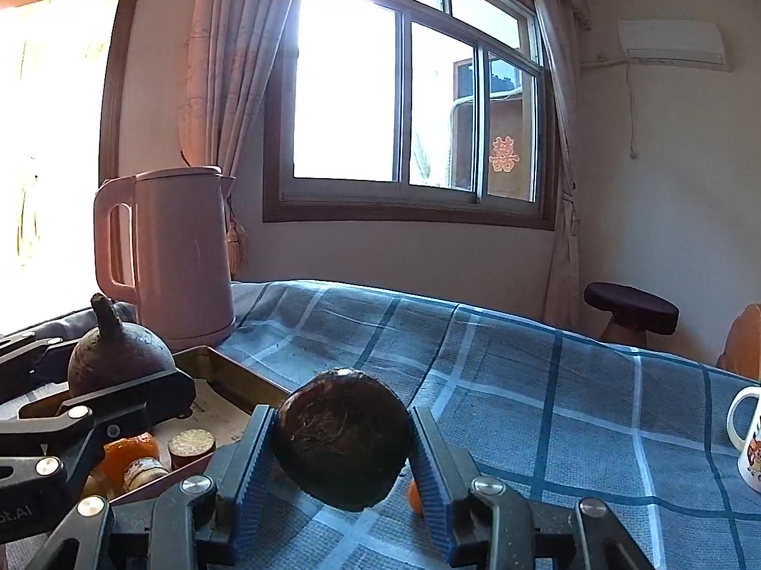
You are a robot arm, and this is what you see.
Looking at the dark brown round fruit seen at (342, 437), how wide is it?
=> 4.2 cm
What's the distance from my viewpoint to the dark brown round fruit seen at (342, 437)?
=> 10.1 cm
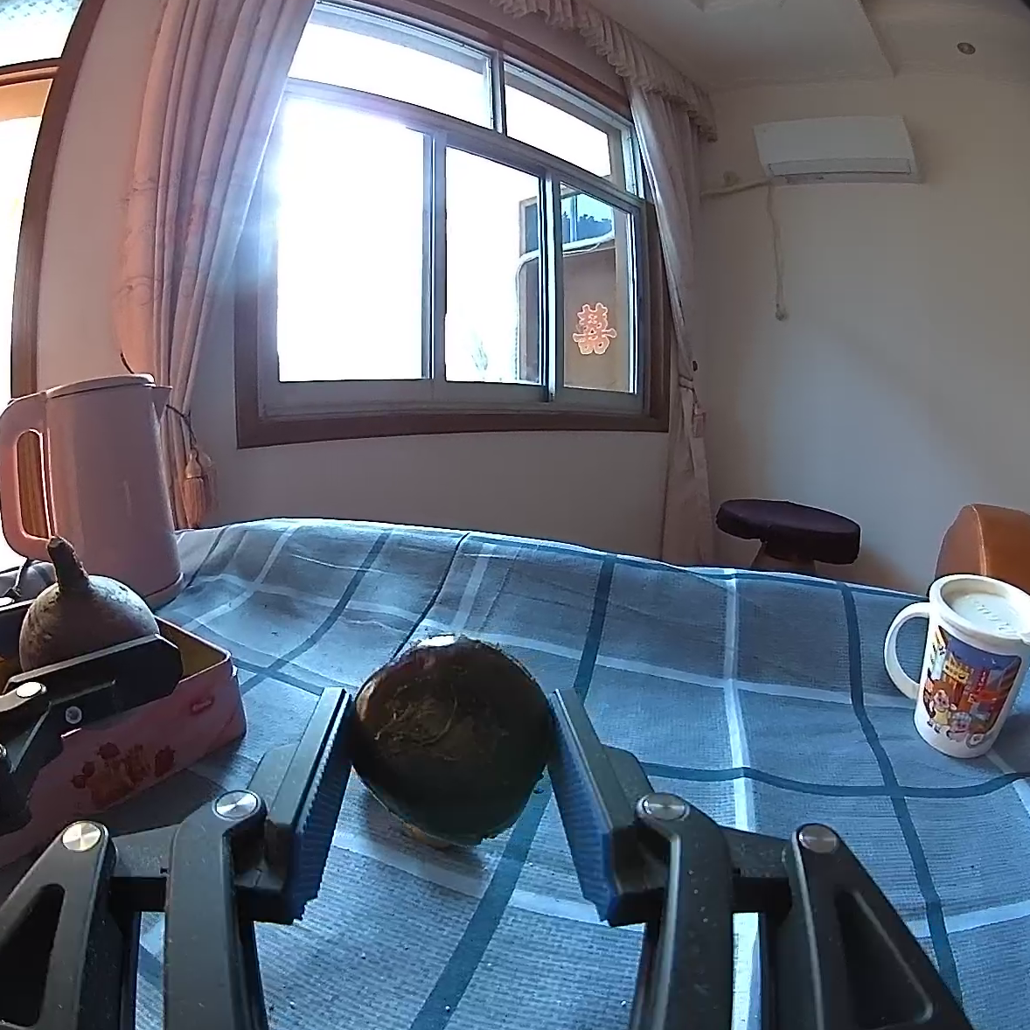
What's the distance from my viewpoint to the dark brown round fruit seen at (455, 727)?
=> 10.1 cm
